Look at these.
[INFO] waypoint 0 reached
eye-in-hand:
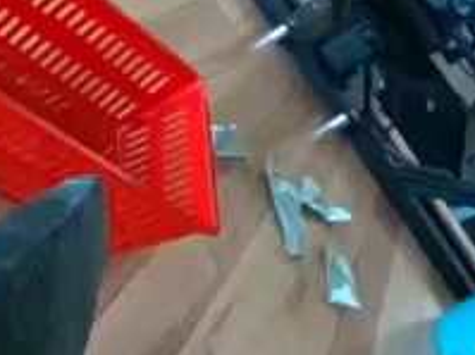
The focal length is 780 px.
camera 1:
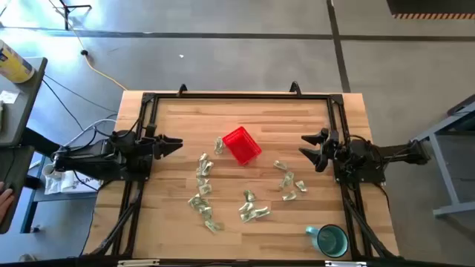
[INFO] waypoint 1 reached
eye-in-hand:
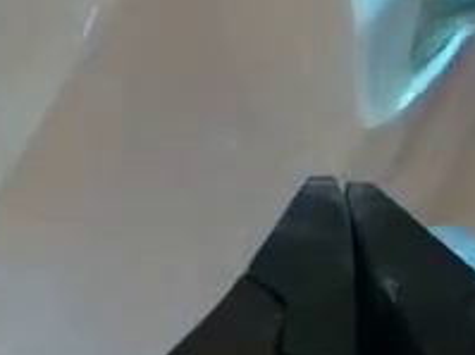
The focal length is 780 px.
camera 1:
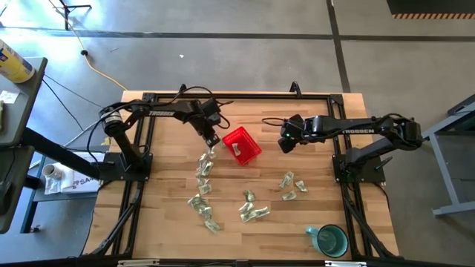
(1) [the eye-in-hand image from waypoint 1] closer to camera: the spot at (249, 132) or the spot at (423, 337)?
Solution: The spot at (423, 337).
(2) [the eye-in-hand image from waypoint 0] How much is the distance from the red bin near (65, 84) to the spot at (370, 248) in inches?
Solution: 14.1 in.
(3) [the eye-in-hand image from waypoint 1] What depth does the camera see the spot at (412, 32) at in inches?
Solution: 4.6 in.
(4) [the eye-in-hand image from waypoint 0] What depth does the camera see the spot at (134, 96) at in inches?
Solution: 17.2 in.
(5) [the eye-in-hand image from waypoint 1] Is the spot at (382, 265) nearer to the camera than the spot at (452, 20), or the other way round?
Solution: The spot at (382, 265).
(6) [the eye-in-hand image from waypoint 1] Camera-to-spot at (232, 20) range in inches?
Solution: 4.8 in.
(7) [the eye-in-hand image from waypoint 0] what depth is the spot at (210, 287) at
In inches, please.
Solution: 18.0 in.
